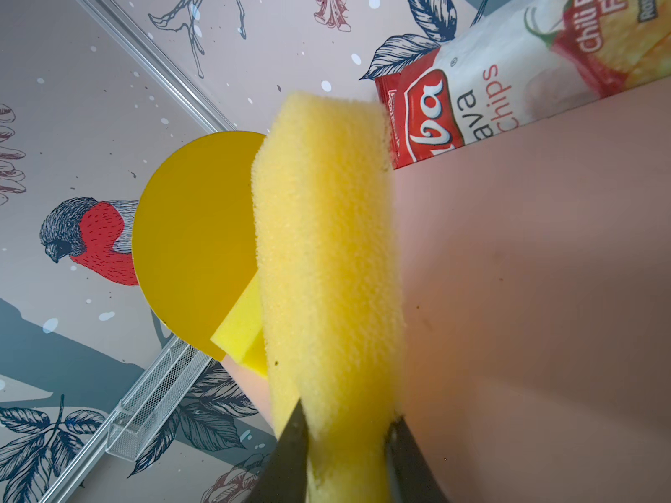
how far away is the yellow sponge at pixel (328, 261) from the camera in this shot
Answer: 7.4 cm
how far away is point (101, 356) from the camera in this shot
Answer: 56.0 cm
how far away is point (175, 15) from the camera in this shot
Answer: 46.3 cm
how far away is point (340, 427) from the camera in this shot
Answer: 7.7 cm
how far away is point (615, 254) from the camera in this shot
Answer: 8.9 cm
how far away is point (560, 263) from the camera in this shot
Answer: 10.0 cm
